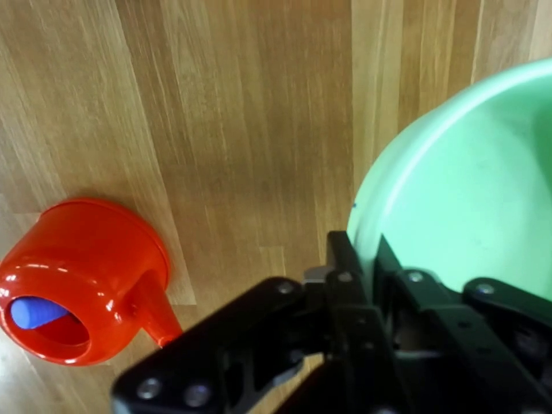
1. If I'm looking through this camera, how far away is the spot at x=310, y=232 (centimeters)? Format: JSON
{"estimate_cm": 31.9}
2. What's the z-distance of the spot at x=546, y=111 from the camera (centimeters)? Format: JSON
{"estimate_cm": 17.2}
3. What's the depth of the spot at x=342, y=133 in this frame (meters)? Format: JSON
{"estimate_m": 0.277}
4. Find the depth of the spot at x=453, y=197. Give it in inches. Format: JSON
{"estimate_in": 7.7}
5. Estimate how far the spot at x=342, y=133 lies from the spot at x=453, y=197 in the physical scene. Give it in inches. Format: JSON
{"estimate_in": 4.0}
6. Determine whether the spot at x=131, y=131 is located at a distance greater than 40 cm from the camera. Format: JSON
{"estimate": false}
